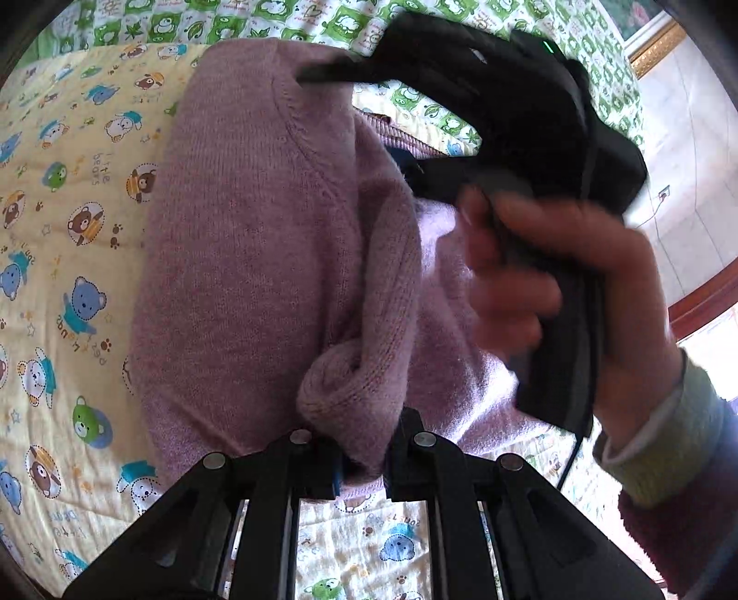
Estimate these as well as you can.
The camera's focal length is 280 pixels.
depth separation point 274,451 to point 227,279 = 3.4cm.
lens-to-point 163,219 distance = 10.8cm.
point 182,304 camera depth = 10.5cm.
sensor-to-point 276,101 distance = 12.3cm.
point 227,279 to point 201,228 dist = 2.8cm.
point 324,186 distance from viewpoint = 12.4cm.
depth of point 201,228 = 10.8cm.
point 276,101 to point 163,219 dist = 8.9cm.
